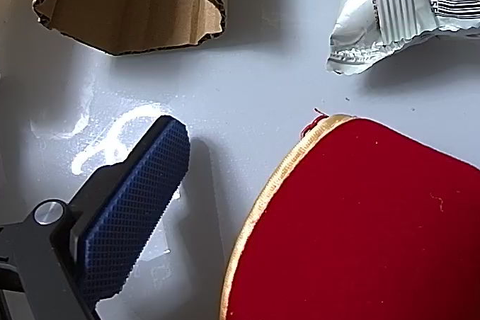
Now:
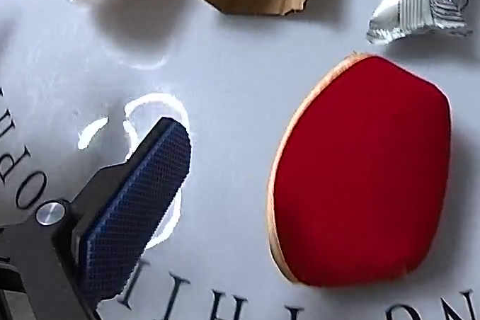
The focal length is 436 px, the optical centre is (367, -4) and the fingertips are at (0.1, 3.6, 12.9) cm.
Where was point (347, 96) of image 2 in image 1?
[324, 192]
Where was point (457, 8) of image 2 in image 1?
out of view
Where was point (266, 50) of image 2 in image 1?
[180, 104]
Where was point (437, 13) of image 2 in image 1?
[442, 7]
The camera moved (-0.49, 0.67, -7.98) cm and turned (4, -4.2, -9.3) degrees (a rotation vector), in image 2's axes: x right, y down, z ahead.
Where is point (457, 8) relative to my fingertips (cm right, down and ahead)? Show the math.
Same point in image 1: out of view, so can't triangulate
Depth by eye ≈ 19.0 cm
Right of the camera = (x - centre x) · depth / focal length = (457 - 367) · 19.0 / 436 = 3.9 cm
Down from the camera = (y - centre y) · depth / focal length = (8 - (-4)) · 19.0 / 436 = 0.5 cm
From the fingertips = (right, down, depth) - fingertips = (3.9, 0.5, 19.0) - (0.1, 3.6, 12.9) = (3.8, -3.1, 6.1) cm
Between the fingers? no
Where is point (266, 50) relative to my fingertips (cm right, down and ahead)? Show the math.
Same point in image 1: (180, 104)
Lens distortion: too large to triangulate
Depth by eye ≈ 19.9 cm
Right of the camera = (x - centre x) · depth / focal length = (266 - 367) · 19.9 / 436 = -4.6 cm
Down from the camera = (y - centre y) · depth / focal length = (50 - (-4)) · 19.9 / 436 = 2.5 cm
From the fingertips = (right, down, depth) - fingertips = (-4.6, 2.5, 19.9) - (0.1, 3.6, 12.9) = (-4.7, -1.1, 7.0) cm
Between the fingers? no
